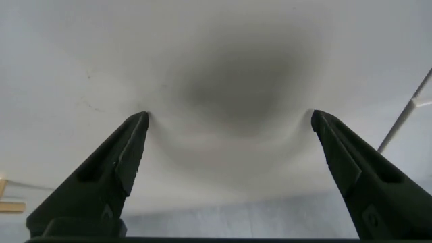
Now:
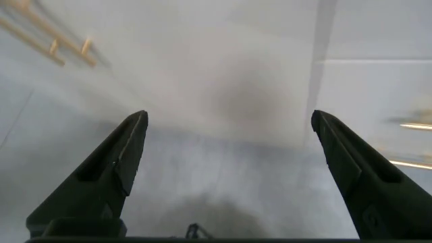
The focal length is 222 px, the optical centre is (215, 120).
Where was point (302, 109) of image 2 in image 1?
hidden
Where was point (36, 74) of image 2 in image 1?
out of view
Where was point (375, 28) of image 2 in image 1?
out of view
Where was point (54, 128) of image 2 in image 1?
out of view
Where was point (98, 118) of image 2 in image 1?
hidden
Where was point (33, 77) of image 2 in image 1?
out of view
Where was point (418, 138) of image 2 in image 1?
out of view
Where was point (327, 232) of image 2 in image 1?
out of view
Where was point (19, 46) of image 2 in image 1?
out of view
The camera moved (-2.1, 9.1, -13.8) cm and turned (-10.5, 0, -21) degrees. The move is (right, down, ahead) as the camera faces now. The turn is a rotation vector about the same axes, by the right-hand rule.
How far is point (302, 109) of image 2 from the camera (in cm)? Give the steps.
Match in image 1: hidden, so can't triangulate
Depth by eye ~ 36.3 cm
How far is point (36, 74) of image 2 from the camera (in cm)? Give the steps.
Match in image 1: out of view, so can't triangulate
Depth by eye ~ 51.2 cm
